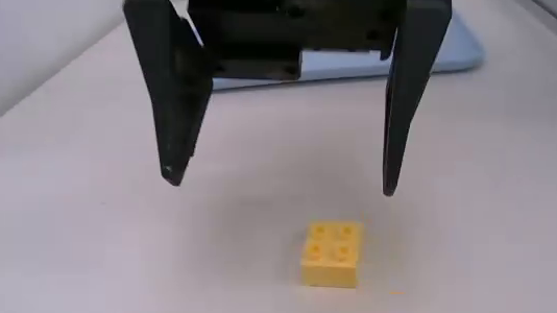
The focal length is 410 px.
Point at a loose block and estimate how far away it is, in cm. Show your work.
Pixel: (332, 255)
Endpoints: (328, 286), (332, 221)
Apparent span = sqrt((332 - 328)^2 + (286 - 221)^2) = 65 px
Physical span: about 4.0 cm
Depth = focal length * physical span / apparent span = 410 * 4.0 / 65 = 25.2 cm
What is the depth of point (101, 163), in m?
0.367
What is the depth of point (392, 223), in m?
0.277
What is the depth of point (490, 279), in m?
0.235
